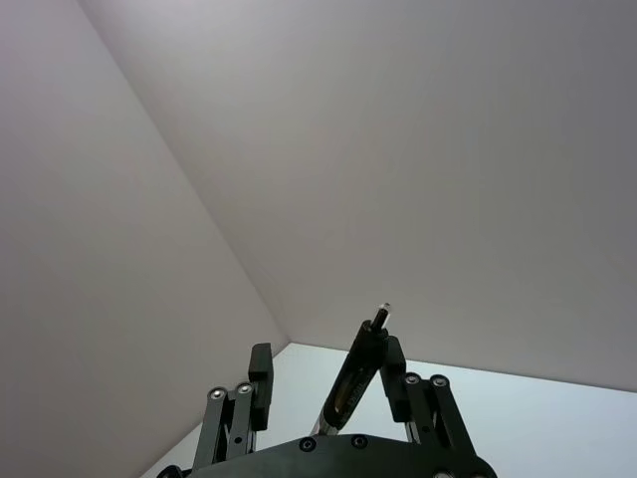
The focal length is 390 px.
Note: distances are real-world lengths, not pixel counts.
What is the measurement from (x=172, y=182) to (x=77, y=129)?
194mm

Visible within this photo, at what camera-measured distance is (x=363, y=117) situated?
0.495 meters

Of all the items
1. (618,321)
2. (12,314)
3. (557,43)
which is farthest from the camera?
(12,314)

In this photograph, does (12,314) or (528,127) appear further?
(12,314)

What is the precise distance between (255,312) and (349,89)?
1.987 ft

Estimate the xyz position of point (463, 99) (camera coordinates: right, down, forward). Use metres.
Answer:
(0.150, -0.147, 0.409)

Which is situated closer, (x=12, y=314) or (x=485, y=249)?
(x=485, y=249)

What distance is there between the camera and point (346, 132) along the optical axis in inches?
20.67

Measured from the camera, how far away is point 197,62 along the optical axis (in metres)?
0.629

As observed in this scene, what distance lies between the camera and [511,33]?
352 millimetres

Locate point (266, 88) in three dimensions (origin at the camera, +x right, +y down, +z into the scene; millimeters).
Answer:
(-79, -220, 569)

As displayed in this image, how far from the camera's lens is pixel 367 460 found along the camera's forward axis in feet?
0.343

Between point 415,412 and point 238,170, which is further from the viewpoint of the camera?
point 238,170

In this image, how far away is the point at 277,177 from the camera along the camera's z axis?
0.665 meters

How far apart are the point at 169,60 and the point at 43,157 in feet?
0.919

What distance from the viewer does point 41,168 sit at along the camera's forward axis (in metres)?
0.675

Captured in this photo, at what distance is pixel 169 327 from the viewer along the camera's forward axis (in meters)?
0.802

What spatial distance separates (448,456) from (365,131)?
0.446 m

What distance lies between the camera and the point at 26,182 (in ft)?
2.164

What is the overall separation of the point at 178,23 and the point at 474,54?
463mm

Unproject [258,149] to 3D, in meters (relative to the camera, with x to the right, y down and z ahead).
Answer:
(-0.104, -0.149, 0.654)

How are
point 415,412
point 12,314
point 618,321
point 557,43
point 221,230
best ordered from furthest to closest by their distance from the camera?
point 221,230, point 12,314, point 618,321, point 557,43, point 415,412

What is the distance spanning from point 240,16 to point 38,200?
469 millimetres
